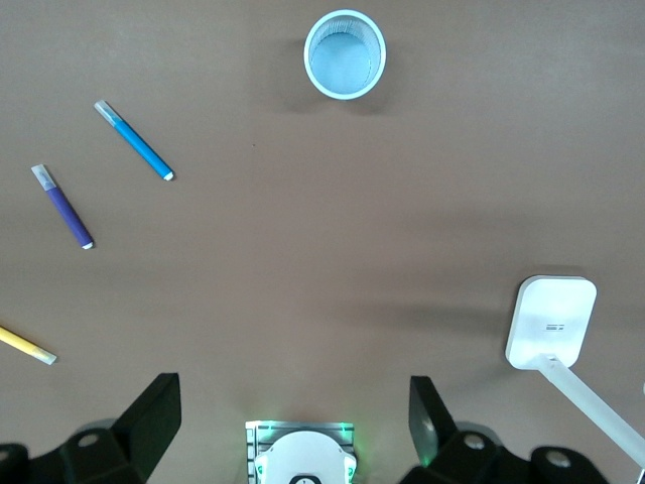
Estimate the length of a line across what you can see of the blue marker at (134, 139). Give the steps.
True size ≈ 13.8 cm
Opposite edges: (98, 102), (172, 179)
Size in pixels = √((172 − 98)² + (179 − 102)²) = 107 px
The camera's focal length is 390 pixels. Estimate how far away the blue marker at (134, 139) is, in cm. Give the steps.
Depth = focal length × true size / size in pixels = 390 × 13.8 / 107 = 50.3 cm
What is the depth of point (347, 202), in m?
0.57
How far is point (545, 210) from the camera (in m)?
0.58
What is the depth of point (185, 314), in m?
0.63
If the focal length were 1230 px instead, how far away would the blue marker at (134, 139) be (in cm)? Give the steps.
Depth = focal length × true size / size in pixels = 1230 × 13.8 / 107 = 158.6 cm
